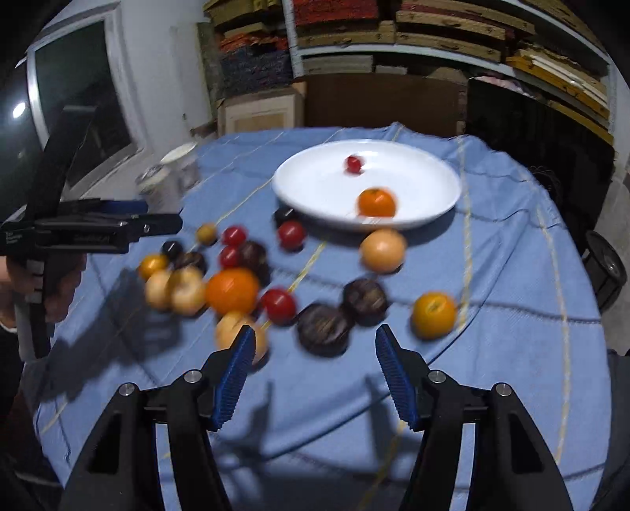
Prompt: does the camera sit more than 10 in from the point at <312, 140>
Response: Yes

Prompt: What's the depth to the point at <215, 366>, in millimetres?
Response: ~81 mm

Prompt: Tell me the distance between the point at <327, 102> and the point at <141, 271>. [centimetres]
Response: ~129 cm

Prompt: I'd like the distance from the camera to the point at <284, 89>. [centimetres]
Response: ~111 cm

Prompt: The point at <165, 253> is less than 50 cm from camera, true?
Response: Yes

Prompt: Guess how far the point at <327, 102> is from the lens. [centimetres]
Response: ~110 cm

